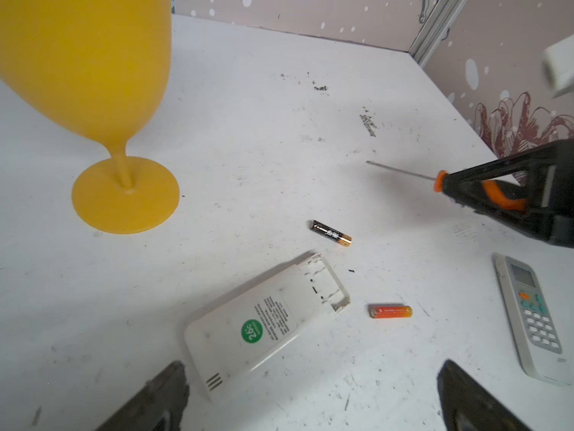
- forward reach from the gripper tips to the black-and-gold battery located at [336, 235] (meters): 0.171
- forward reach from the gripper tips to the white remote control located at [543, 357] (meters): 0.120
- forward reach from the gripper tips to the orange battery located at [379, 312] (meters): 0.115
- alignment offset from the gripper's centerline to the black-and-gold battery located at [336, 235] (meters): 0.029 right, 0.041 down
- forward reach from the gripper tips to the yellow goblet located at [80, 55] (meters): 0.058
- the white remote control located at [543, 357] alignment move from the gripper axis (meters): 0.248 right, 0.152 down
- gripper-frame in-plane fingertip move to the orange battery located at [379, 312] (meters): 0.065 right, 0.085 down
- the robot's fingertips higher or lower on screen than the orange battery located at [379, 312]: lower
